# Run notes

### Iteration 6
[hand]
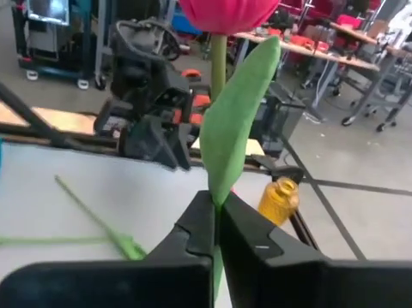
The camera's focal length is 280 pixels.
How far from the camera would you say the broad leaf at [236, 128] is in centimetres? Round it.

9


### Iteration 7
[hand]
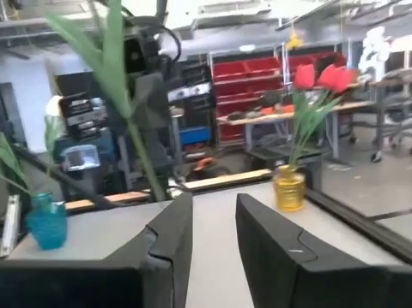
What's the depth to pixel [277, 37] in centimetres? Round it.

432

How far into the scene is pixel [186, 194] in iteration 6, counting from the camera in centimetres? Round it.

59


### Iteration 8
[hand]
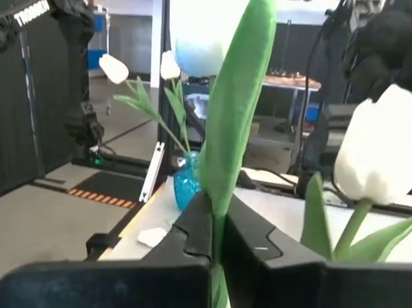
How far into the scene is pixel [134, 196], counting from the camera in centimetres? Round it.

218

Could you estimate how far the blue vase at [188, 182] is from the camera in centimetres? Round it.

56

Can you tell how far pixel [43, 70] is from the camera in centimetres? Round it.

222

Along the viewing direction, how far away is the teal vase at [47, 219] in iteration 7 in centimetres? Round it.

58

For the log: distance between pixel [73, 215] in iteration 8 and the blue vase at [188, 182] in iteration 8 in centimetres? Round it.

163

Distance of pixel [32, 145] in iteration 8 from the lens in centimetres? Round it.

225

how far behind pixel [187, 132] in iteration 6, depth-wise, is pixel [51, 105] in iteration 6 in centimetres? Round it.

173

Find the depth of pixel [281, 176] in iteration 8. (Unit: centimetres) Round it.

77

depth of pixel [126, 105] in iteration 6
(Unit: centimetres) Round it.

35

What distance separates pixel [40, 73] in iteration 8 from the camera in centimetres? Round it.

220

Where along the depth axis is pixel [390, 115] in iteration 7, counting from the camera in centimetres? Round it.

369

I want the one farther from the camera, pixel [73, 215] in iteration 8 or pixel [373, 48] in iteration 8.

pixel [73, 215] in iteration 8

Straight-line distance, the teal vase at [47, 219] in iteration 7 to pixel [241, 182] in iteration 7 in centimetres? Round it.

53

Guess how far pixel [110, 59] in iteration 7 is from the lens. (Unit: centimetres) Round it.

22

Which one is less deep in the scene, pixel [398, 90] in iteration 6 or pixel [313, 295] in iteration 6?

pixel [313, 295] in iteration 6

